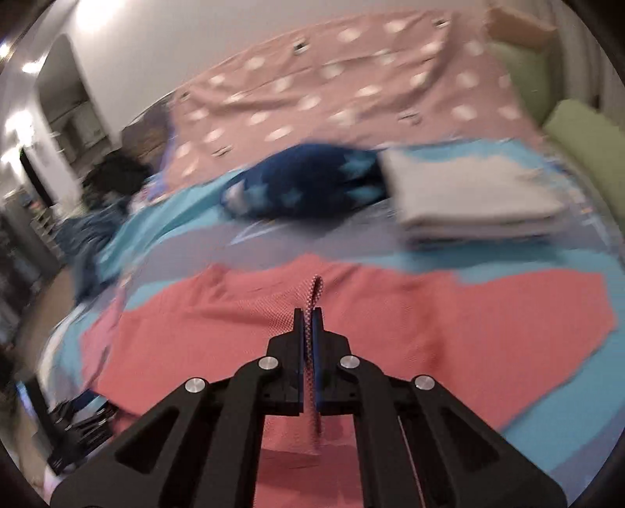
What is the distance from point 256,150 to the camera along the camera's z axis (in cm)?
65.2

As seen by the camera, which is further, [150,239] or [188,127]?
[188,127]

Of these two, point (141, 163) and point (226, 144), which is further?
point (141, 163)

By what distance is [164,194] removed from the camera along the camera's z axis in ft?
2.460

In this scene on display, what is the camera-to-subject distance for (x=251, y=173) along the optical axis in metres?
0.375

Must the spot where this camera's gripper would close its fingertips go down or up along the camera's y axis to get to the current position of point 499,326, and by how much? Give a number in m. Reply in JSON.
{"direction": "down", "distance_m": 0.023}

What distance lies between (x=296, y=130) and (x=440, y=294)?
63.0 cm

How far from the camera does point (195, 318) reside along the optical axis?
0.825 ft

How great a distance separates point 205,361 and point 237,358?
3.9 centimetres

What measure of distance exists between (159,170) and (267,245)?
3.118ft

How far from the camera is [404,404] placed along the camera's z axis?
6.0cm

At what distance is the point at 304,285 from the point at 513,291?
0.213 m

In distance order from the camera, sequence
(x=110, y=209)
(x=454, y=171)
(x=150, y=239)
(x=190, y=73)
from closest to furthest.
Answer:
(x=454, y=171)
(x=150, y=239)
(x=110, y=209)
(x=190, y=73)

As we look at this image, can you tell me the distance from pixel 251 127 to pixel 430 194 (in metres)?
0.732

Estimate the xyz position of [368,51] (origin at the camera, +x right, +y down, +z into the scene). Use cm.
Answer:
(22.1, -75.1, 63.5)

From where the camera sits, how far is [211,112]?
2.744 ft

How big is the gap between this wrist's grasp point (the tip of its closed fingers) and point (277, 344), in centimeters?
4.1

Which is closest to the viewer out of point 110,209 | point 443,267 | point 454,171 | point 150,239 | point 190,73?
point 443,267

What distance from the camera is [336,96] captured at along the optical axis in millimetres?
679

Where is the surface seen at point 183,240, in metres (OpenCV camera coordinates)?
(-0.248, -0.028, 0.430)

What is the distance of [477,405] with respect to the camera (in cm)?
10.4

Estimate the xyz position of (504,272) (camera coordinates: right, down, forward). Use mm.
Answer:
(201, 19, 187)

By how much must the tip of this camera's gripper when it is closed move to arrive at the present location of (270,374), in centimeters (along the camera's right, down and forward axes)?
(-1.4, 0.3, -5.8)

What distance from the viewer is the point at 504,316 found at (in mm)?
152

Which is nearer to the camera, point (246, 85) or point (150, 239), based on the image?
point (150, 239)

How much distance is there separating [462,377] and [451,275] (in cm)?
8.7

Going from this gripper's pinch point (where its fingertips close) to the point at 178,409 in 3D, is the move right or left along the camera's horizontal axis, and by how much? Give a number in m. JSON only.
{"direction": "left", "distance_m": 0.039}
